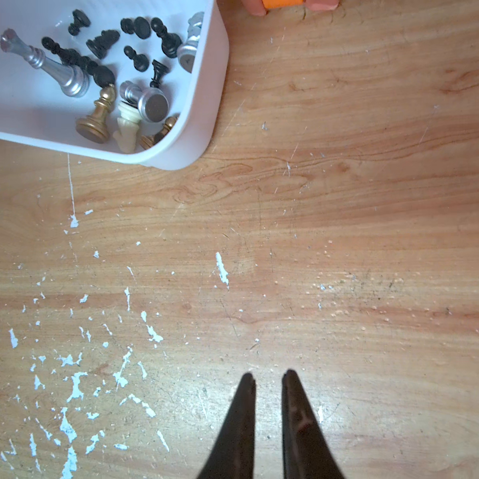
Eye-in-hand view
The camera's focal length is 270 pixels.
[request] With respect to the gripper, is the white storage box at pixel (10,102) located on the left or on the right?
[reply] left
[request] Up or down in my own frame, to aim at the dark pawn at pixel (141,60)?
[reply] up
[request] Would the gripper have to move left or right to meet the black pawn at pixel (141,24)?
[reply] left
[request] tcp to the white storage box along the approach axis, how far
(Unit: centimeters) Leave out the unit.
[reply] 24.4
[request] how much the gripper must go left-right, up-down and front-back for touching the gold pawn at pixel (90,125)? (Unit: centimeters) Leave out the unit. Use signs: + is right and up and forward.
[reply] (-17.4, 5.9, 21.0)
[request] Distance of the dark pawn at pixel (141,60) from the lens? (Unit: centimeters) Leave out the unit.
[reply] 26.7
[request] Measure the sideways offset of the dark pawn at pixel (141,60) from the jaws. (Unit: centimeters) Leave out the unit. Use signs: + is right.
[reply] -13.1
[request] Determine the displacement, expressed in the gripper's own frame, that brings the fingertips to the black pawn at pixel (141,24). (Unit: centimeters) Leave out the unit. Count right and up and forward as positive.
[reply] (-12.9, 14.2, 25.9)
